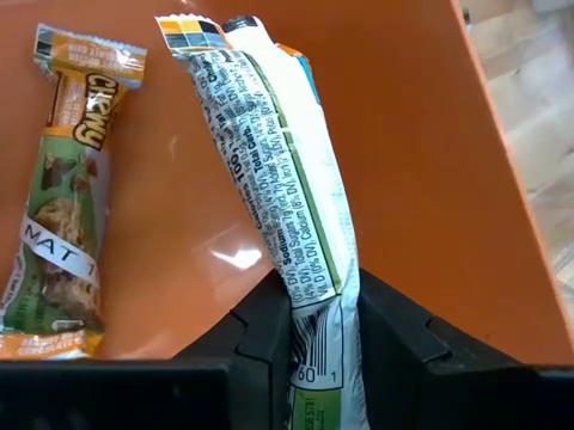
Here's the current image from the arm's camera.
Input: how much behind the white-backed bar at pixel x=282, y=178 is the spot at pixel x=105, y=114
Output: Close to 7.0 centimeters.
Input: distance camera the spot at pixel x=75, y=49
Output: Its depth is about 15.8 centimeters.
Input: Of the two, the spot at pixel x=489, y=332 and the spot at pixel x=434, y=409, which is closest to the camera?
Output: Going with the spot at pixel x=434, y=409.
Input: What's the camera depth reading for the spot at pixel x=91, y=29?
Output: Roughly 17.7 centimeters from the viewpoint.
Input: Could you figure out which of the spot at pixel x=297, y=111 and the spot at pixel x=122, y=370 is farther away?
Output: I think the spot at pixel x=297, y=111.
